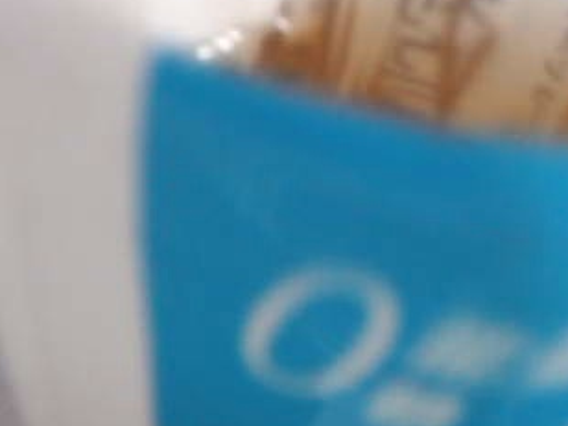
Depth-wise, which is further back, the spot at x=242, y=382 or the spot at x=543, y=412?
the spot at x=242, y=382

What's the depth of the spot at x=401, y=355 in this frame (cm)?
~15.5 cm

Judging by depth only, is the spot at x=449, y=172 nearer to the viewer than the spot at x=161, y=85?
yep

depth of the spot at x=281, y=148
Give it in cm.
~20.4 cm

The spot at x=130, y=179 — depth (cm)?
~22.3 cm

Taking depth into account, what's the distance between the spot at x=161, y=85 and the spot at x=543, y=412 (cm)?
~15.1 cm

